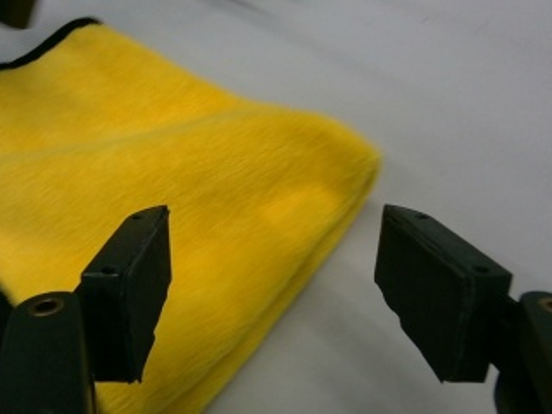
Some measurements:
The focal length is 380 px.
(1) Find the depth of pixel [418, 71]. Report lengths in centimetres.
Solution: About 21.2 centimetres
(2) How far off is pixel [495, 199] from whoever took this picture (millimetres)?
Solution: About 169 millimetres
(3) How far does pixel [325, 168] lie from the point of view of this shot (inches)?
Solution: About 6.6 inches
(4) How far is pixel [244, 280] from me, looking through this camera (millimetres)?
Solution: About 145 millimetres
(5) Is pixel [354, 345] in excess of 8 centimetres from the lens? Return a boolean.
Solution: True
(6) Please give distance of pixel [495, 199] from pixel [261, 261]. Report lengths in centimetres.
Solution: About 10.5 centimetres
